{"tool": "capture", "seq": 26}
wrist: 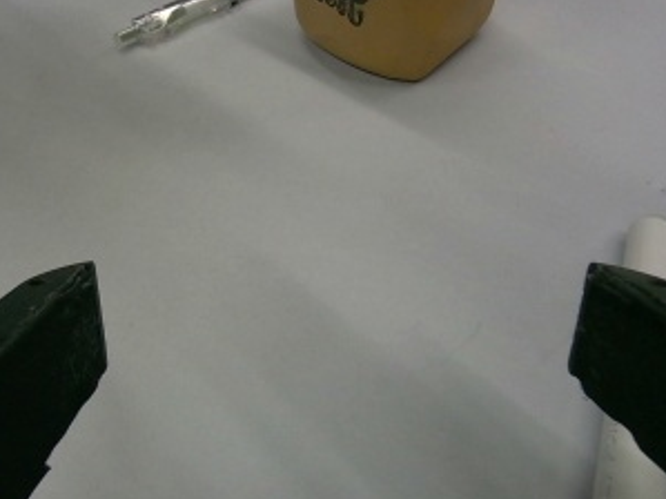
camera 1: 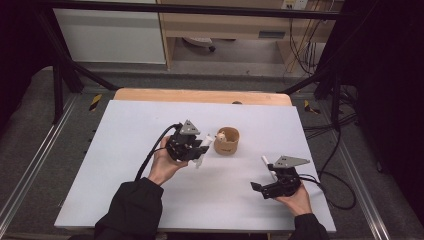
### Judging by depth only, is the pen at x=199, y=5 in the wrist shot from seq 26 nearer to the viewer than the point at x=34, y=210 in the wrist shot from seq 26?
No.

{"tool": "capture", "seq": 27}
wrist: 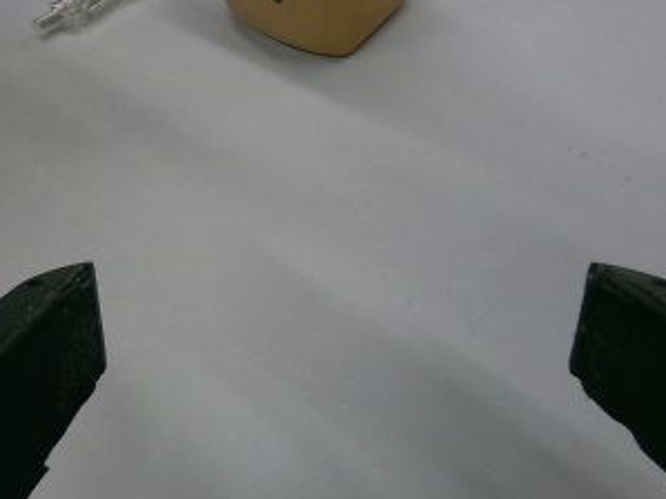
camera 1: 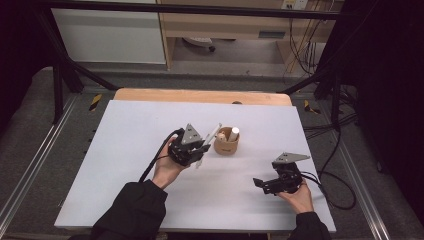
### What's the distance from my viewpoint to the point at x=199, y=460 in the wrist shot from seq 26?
12.7cm.

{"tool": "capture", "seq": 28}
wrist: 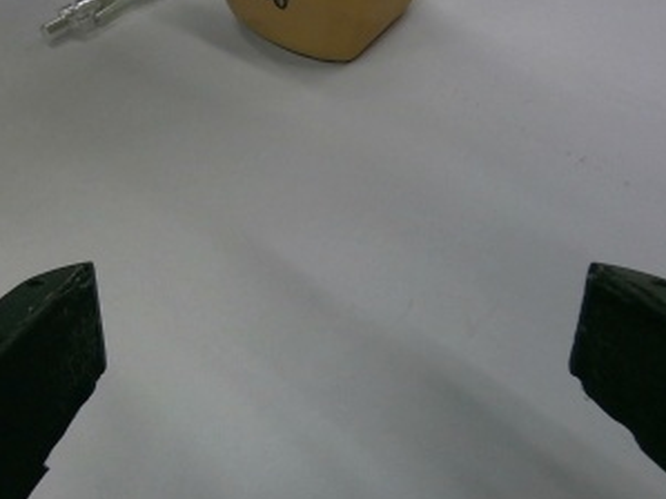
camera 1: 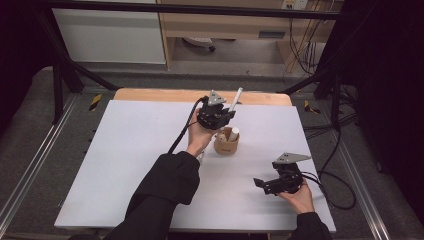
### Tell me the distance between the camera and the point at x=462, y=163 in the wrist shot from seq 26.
17.8cm.

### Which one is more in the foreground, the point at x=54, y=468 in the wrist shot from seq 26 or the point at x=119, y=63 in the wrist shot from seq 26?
The point at x=54, y=468 in the wrist shot from seq 26.

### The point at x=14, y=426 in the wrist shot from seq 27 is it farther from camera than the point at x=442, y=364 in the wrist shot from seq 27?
No.

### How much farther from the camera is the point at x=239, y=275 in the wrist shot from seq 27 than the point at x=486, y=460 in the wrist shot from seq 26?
2.8cm.

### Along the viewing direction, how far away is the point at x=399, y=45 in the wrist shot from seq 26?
18.6cm.

